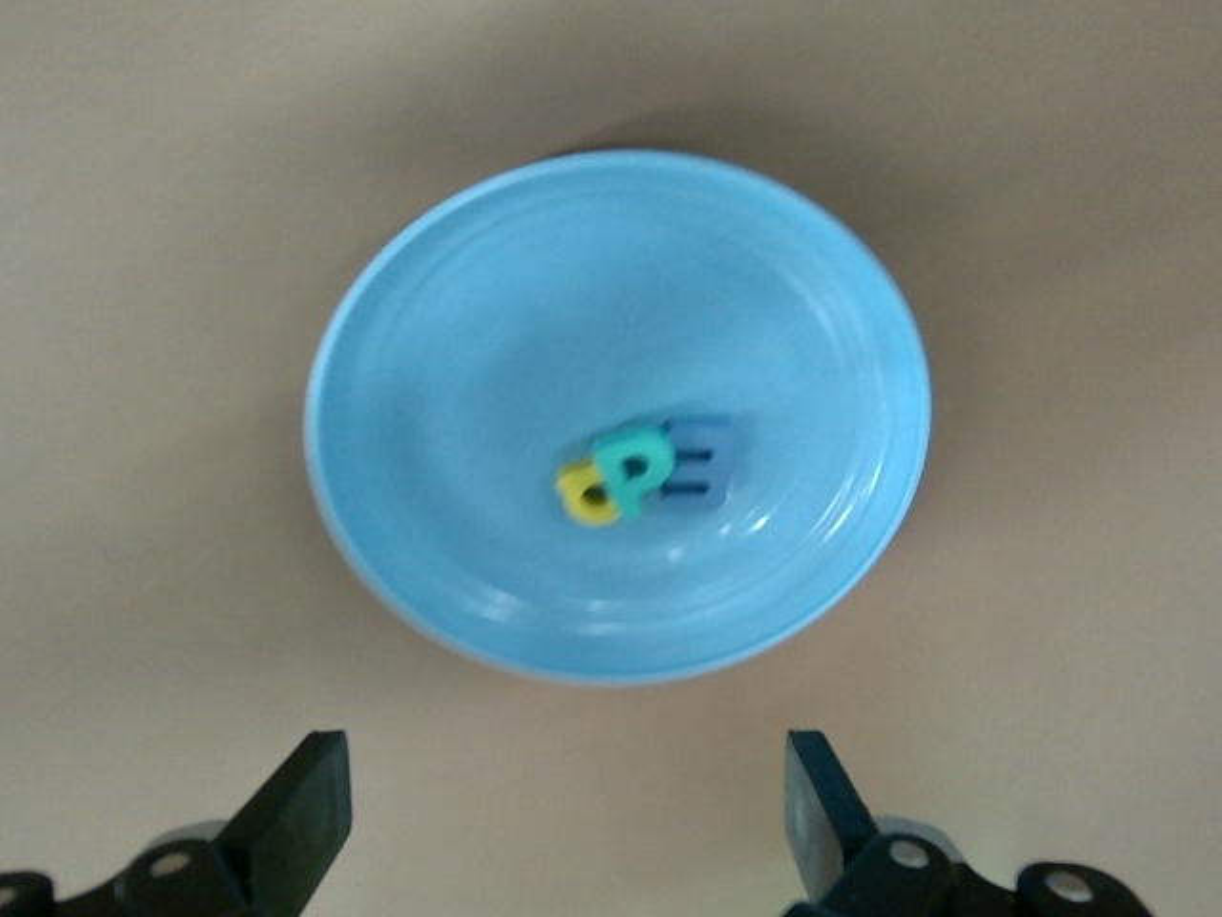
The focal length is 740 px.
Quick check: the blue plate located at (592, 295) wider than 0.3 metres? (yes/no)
No.

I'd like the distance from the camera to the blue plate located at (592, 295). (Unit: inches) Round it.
~9 inches.

